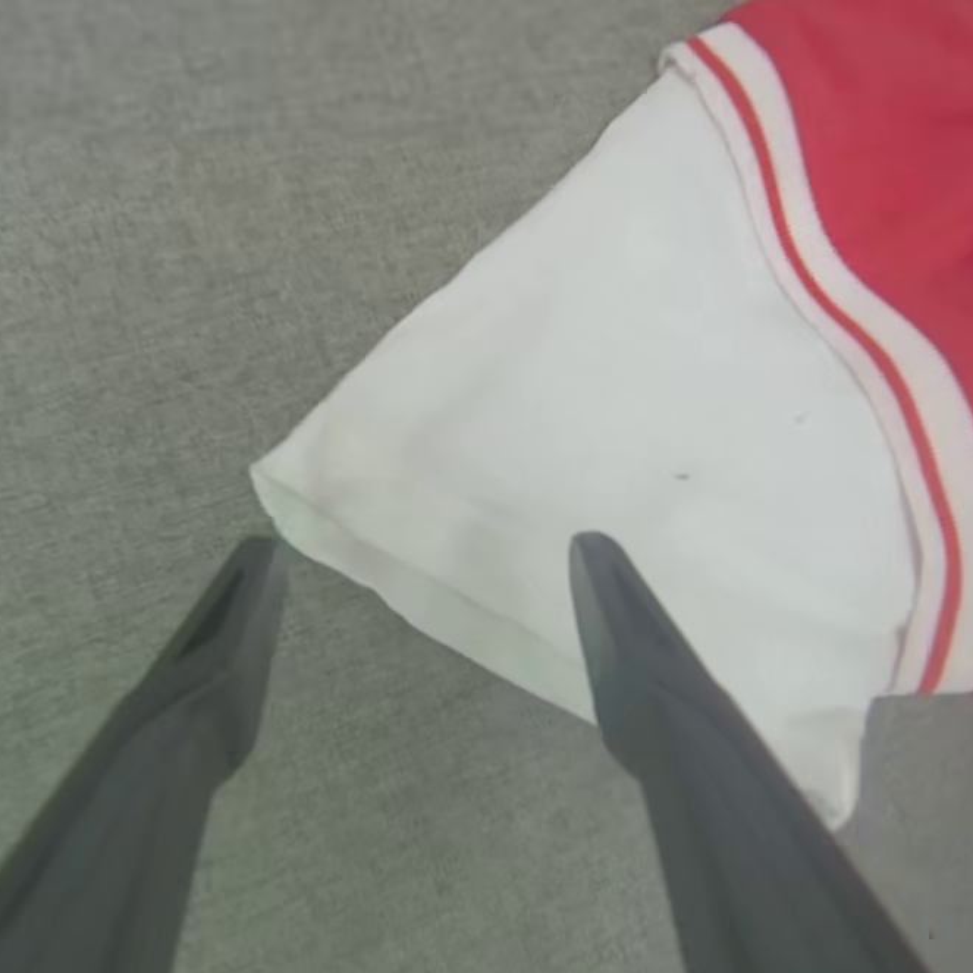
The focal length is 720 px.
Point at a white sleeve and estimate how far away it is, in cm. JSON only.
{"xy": [606, 391], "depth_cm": 14.7}
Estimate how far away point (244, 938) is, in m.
0.129
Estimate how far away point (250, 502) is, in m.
0.130
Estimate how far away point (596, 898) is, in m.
0.150
